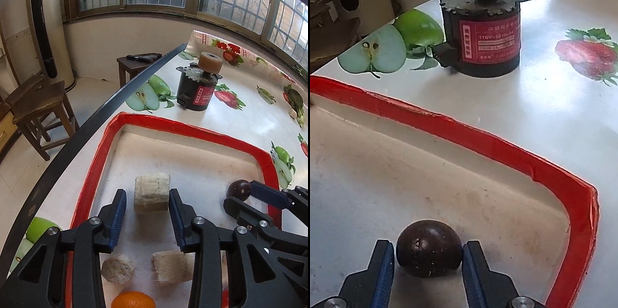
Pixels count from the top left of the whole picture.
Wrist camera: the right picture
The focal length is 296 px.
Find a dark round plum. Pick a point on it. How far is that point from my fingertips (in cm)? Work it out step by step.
Where the fingertips would meet: pixel (427, 254), depth ≈ 12.9 cm
Dark round plum: pixel (427, 248), depth ≈ 11.4 cm
Ahead = object depth − fingertip depth = 11.4 − 12.9 = -1.5 cm
Right of the fingertips ≈ 0.0 cm
Down from the fingertips ≈ -0.7 cm
Distance = √(ahead² + right² + down²) = √((-1.5)² + 0.0² + (-0.7)²) = 1.7 cm
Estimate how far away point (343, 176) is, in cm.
16.7
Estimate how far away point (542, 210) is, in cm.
13.7
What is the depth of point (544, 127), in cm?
17.5
